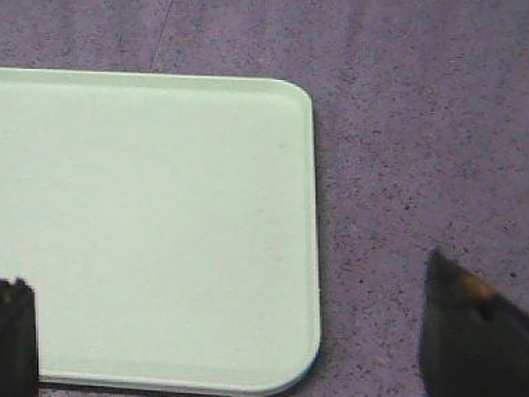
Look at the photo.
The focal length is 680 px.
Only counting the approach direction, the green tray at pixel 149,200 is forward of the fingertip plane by 27.7 cm.
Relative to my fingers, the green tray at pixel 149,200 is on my left.
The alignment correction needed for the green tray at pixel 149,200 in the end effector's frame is 4.2 cm left and 11.1 cm down.
